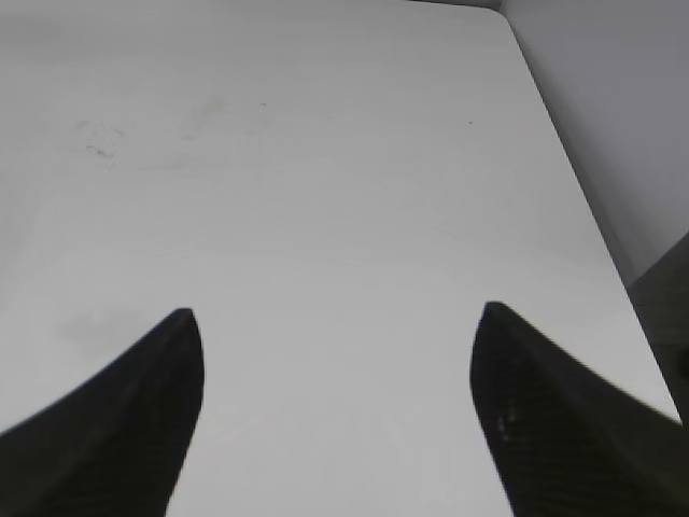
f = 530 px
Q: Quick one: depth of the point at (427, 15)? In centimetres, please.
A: 61.8 centimetres.
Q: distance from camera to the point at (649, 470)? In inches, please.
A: The point at (649, 470) sits about 2.5 inches away.
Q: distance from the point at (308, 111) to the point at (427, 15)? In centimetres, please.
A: Around 23.2 centimetres.
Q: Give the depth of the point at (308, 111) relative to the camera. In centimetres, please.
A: That's 48.8 centimetres.
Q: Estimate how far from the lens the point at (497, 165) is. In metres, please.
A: It's roughly 0.472 metres from the lens.
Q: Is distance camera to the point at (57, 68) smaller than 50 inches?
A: yep
